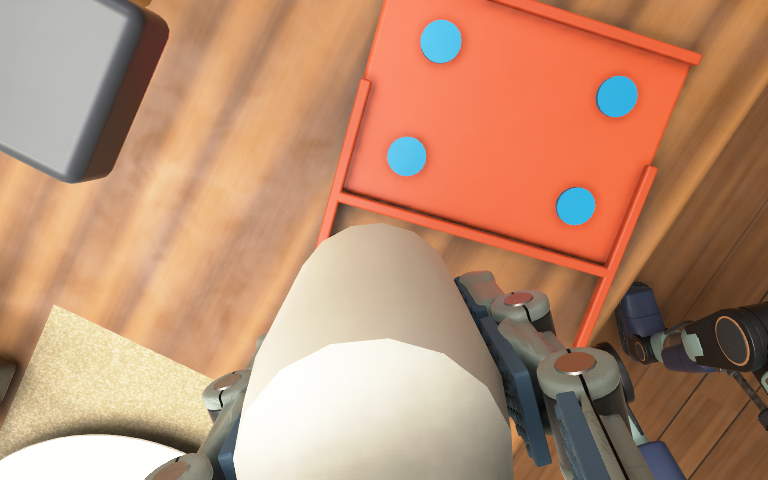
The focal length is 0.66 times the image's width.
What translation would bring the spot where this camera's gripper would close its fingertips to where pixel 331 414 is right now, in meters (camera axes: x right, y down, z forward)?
(-0.009, -0.007, -0.076)

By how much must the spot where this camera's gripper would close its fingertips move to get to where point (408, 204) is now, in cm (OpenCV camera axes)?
(1.8, -6.4, 21.6)

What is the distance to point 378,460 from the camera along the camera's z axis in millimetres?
93

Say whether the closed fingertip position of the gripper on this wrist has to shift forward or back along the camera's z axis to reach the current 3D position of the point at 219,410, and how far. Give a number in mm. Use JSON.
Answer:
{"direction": "back", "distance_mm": 23}

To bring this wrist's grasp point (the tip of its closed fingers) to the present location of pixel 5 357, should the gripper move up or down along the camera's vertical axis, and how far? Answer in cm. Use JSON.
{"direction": "down", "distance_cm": 5.6}

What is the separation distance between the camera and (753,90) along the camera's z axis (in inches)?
14.77

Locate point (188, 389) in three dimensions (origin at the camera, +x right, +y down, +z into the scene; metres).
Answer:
(-0.161, 0.123, 0.425)

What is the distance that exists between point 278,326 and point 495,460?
0.05 meters

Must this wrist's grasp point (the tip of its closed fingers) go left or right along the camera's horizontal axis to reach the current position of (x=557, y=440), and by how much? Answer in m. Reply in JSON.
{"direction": "right", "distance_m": 0.036}

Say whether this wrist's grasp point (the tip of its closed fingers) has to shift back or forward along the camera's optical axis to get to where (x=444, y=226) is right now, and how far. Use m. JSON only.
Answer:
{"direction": "forward", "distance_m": 0.211}

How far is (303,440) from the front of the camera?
0.09 meters

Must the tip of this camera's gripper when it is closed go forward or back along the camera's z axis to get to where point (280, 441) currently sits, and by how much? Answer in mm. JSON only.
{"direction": "back", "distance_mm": 75}

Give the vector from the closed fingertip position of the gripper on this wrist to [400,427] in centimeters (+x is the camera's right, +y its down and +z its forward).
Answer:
(0.3, -0.4, -7.5)

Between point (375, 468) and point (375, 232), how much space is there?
8.8cm

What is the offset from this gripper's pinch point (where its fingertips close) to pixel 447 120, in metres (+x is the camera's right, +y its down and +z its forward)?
(0.046, -0.123, 0.202)

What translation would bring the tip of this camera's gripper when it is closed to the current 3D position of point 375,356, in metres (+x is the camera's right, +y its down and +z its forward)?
(-0.001, -0.017, -0.074)

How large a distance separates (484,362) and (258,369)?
1.82 inches

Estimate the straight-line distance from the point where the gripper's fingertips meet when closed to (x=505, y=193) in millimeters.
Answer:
243

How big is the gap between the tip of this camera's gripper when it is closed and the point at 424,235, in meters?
0.24

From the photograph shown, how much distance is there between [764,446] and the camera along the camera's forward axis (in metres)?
1.35
